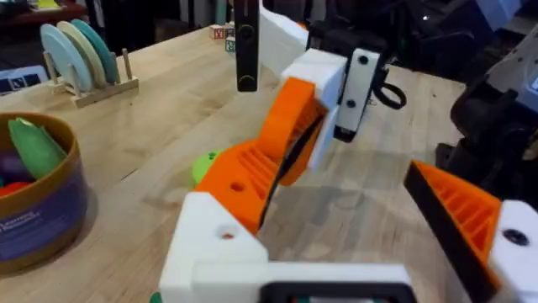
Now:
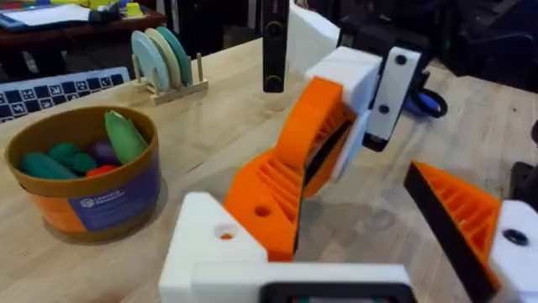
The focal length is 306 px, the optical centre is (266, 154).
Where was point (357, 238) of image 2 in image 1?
[304, 231]
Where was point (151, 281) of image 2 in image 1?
out of view
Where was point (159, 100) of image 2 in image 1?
[82, 102]
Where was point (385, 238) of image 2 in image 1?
[331, 228]
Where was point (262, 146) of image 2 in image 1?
[202, 146]
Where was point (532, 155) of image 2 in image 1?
[451, 136]
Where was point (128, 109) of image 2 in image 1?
[39, 115]
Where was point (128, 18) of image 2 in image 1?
[39, 10]
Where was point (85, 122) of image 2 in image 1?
out of view
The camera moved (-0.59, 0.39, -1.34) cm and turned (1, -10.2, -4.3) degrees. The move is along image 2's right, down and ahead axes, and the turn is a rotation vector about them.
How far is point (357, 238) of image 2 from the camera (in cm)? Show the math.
In image 1: (304, 231)
Lens distortion: small
Corrected for the turn = (304, 231) rotated by (-1, 10.2, 4.3) degrees = (355, 245)
Shift in y = 245 - 238 = 7 px, too small to triangulate
Depth by eye ~ 36.1 cm
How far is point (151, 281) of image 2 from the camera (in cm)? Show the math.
In image 1: out of view, so can't triangulate
Depth by eye ~ 30.0 cm
